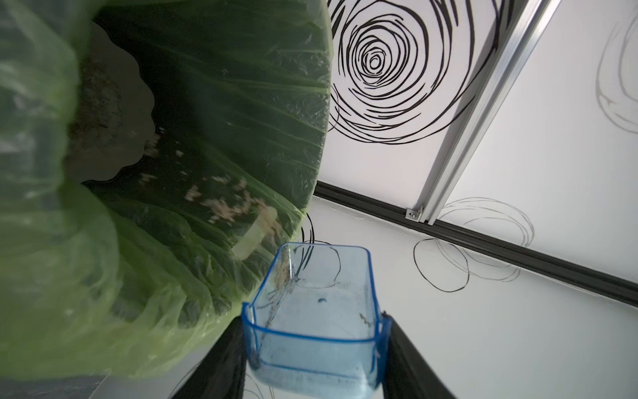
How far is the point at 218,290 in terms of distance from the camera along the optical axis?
14.0cm

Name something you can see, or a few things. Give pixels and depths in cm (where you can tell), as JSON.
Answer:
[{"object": "clear blue tray", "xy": [310, 304]}, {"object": "green bag", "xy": [206, 138], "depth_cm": 24.8}]

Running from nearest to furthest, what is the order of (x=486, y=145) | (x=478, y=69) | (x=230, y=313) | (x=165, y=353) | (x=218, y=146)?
(x=165, y=353), (x=230, y=313), (x=218, y=146), (x=478, y=69), (x=486, y=145)

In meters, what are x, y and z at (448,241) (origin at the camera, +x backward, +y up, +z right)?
(-0.528, -0.095, 0.322)

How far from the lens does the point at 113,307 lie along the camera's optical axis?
7.2 centimetres

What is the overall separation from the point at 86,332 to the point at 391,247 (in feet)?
1.738

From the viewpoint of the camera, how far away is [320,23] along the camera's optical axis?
14.9 cm

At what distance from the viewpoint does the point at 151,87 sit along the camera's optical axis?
0.805 feet

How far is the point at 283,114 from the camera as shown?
214mm

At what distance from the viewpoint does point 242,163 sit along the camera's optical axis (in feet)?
0.776

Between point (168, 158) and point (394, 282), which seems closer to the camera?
point (168, 158)

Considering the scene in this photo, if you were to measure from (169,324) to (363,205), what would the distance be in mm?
525

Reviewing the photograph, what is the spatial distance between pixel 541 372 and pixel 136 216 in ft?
2.029

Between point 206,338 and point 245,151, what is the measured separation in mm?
164

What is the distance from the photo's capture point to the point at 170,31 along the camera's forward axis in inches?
7.66

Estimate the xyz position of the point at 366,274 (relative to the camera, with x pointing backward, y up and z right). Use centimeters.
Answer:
(-12.1, -3.8, 2.9)

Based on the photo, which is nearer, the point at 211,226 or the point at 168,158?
the point at 211,226

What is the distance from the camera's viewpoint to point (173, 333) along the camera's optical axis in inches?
3.87
